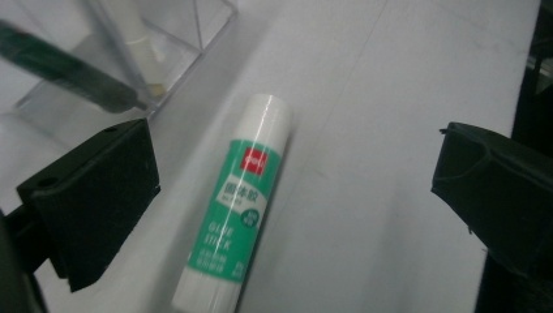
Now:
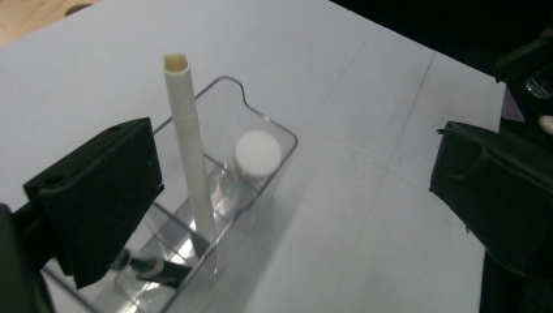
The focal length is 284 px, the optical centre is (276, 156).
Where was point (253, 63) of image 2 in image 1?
out of view
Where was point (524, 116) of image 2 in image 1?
out of view
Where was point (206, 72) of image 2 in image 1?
out of view
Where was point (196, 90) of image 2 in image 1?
out of view
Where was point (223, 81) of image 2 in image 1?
out of view
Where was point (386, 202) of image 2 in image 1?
[394, 20]
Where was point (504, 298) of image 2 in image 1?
[542, 125]
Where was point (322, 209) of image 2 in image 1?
[306, 27]
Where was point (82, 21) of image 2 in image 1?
out of view
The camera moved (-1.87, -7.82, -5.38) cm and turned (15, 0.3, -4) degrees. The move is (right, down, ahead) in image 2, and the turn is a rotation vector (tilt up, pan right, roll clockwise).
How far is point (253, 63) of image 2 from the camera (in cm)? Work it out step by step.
Match in image 1: out of view, so can't triangulate
Estimated depth ≈ 33.7 cm
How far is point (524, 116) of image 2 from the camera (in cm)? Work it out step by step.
Match in image 1: out of view, so can't triangulate
Estimated depth ≈ 74.4 cm
